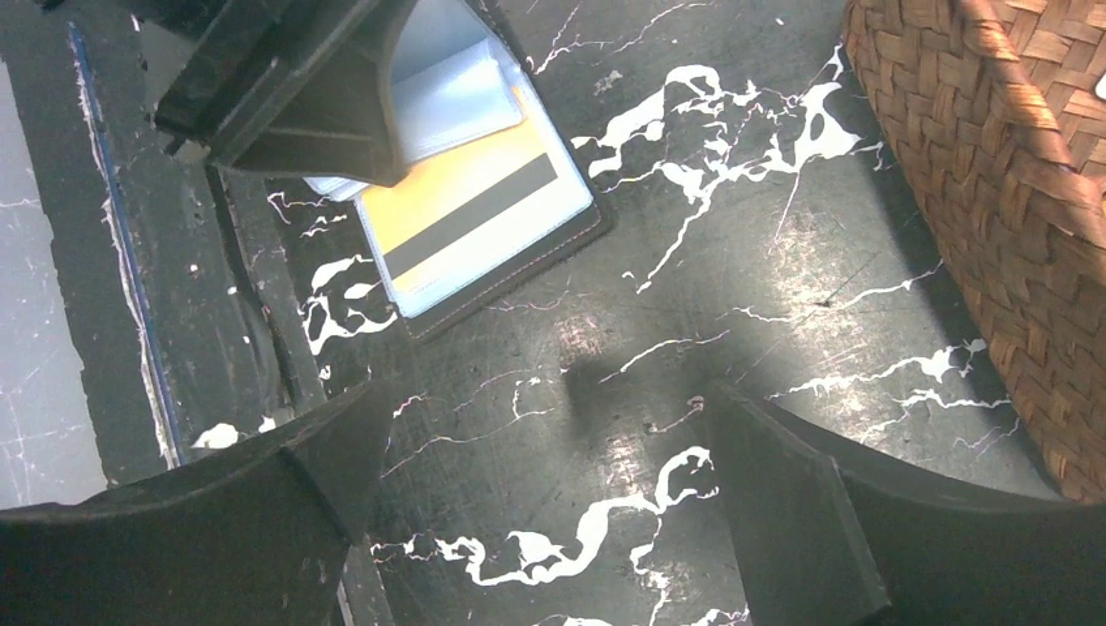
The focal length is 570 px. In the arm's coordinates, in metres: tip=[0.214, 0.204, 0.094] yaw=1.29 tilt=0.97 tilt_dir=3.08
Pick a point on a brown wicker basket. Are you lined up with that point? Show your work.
Brown wicker basket: pixel (981, 71)
Where the gripper would land if lowered vertically: (607, 379)
Offset right in the image ~ 0.104 m
Offset up in the image ~ 0.074 m
Image right, in the arm's axes = (cos(yaw), sin(yaw)) = (cos(1.29), sin(1.29)) = (0.277, 0.961)
Image up, in the arm's axes = (-sin(yaw), cos(yaw)) = (-0.961, 0.277)
Move = offset right * image right + offset up * image up = 0.104 * (0.277, 0.961) + 0.074 * (-0.961, 0.277) = (-0.042, 0.120) m
Goal = tip + move = (0.214, 0.204) + (-0.042, 0.120) = (0.172, 0.324) m
Distance to move = sqrt((-0.042)**2 + 0.120**2) = 0.127 m
Lined up (within 0.02 m)? 0.127 >= 0.02, so no
